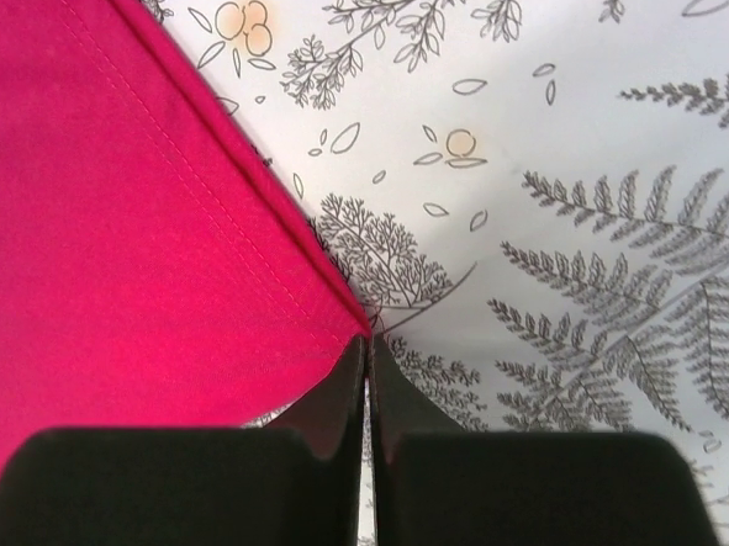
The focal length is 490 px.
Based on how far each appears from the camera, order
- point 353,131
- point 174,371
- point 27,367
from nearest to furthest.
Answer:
point 353,131
point 174,371
point 27,367

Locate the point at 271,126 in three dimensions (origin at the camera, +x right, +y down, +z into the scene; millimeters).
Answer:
(-27, -43, 142)

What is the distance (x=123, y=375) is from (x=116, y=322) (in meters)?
0.024

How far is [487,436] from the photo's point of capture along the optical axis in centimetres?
3.3

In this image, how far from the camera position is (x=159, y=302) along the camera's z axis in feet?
0.574

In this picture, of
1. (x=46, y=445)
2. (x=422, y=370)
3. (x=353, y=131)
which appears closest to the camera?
(x=46, y=445)

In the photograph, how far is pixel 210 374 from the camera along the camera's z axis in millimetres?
180

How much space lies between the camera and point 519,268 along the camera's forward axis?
5.31 inches

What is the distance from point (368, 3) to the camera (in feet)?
0.400

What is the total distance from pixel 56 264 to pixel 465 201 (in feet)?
0.507

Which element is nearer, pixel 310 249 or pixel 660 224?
pixel 660 224

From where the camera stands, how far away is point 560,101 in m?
0.117

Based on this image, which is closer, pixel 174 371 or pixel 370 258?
pixel 370 258

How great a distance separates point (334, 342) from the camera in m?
0.158

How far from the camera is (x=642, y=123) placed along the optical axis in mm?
113

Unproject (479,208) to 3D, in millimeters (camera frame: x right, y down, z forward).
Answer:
(31, -17, 132)

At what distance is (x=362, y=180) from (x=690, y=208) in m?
0.084

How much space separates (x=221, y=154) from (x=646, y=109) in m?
0.115

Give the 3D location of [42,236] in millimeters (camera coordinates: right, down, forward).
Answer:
(-120, -14, 181)

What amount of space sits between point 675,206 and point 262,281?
119mm

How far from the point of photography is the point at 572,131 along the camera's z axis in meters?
0.118
